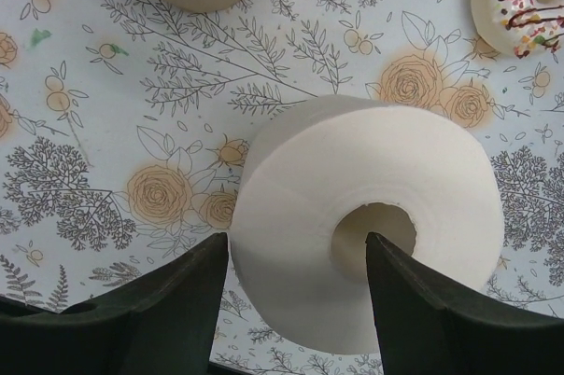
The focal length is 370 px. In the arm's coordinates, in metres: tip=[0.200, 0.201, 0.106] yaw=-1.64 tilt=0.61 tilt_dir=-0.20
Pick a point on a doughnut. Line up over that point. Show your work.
Doughnut: pixel (528, 9)
Spot straight below the gripper: (295, 242)
Gap right in the image ≈ 0.127 m
Gap up in the image ≈ 0.101 m
Image right, in the arm's axes = (cos(yaw), sin(yaw)) = (cos(-1.64), sin(-1.64)) = (-0.069, -0.998)
Image up, in the arm's axes = (-sin(yaw), cos(yaw)) = (0.998, -0.069)
Move = gap right × image right + gap up × image up = 0.127 × (-0.069, -0.998) + 0.101 × (0.998, -0.069) = (0.092, -0.134) m
New position = tip + move = (0.200, 0.201) + (0.092, -0.134) = (0.292, 0.067) m
Distance to move = √(0.092² + (-0.134)²) = 0.163 m
Lined up before moving (within 0.02 m)? 0.163 ≥ 0.02, so no
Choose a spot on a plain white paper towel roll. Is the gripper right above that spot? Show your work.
Plain white paper towel roll: pixel (334, 156)
Spot straight below the gripper: (295, 242)
Gap right in the image ≈ 0.015 m
Gap up in the image ≈ 0.036 m
Image right, in the arm's axes = (cos(yaw), sin(yaw)) = (cos(-1.64), sin(-1.64)) = (-0.069, -0.998)
Image up, in the arm's axes = (-sin(yaw), cos(yaw)) = (0.998, -0.069)
Move = gap right × image right + gap up × image up = 0.015 × (-0.069, -0.998) + 0.036 × (0.998, -0.069) = (0.035, -0.017) m
New position = tip + move = (0.200, 0.201) + (0.035, -0.017) = (0.235, 0.184) m
Distance to move = √(0.035² + (-0.017)²) = 0.039 m
Lined up (within 0.02 m)? 0.039 ≥ 0.02, so no
